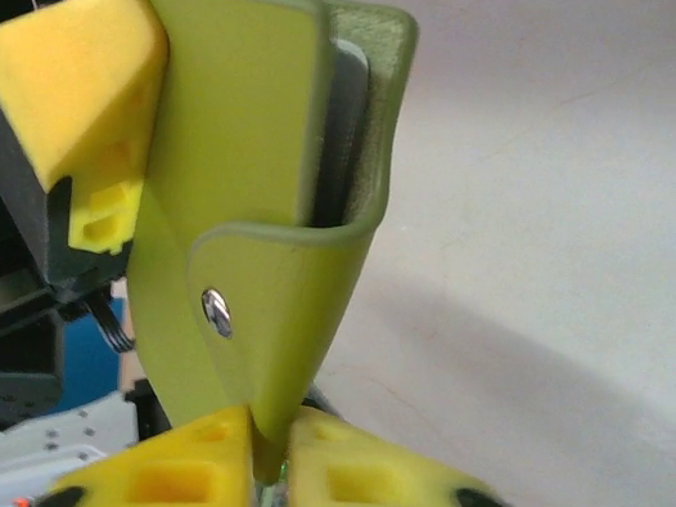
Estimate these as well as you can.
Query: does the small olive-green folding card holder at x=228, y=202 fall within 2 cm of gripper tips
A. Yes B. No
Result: B.
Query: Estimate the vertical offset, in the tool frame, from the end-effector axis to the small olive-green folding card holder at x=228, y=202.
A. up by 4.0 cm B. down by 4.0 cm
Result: A.
